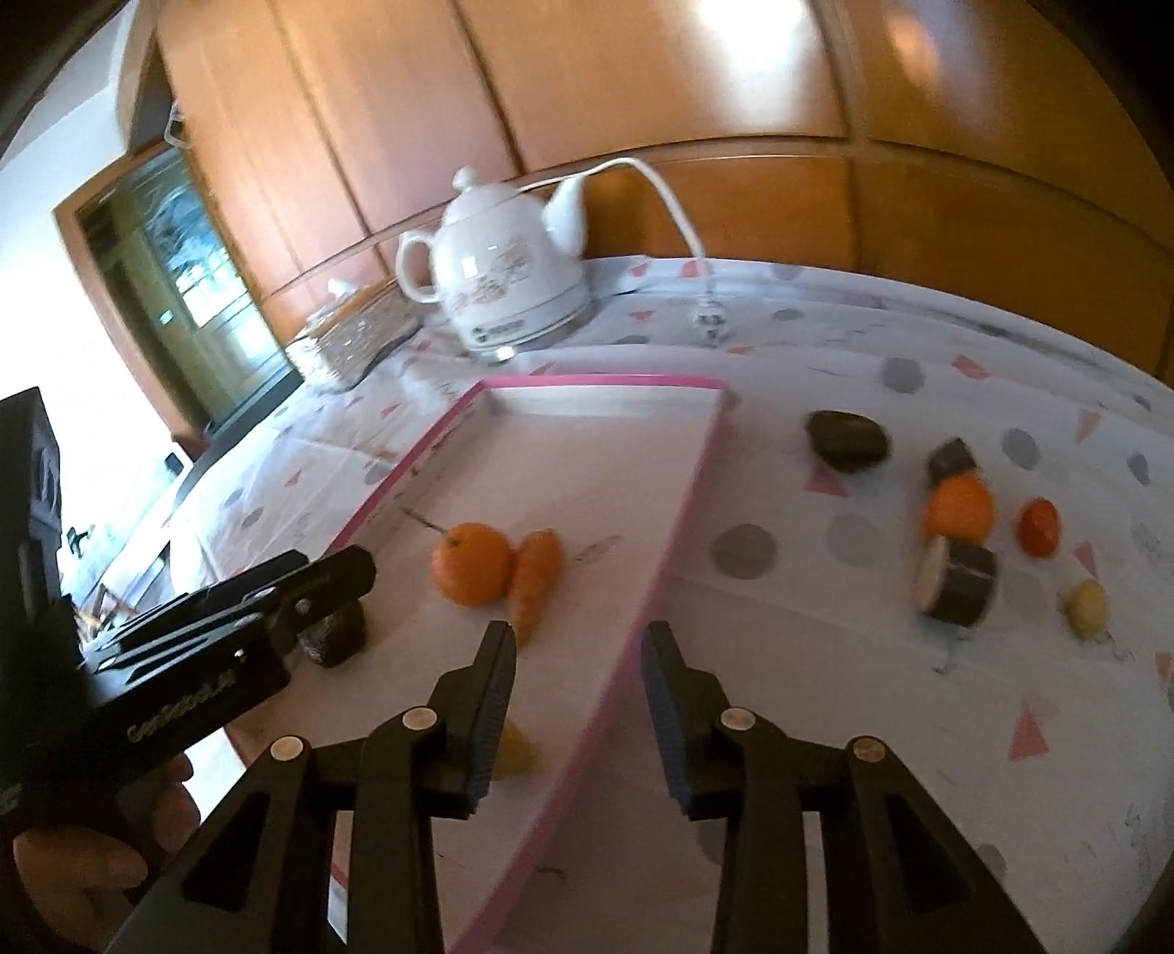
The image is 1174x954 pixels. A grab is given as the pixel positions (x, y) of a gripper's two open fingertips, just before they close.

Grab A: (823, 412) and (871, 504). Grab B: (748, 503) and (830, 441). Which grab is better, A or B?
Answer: A

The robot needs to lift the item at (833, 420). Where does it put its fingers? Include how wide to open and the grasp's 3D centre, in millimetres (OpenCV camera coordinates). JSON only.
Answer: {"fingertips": [[788, 443], [897, 455]], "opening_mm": 65, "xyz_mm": [147, -34, 215]}

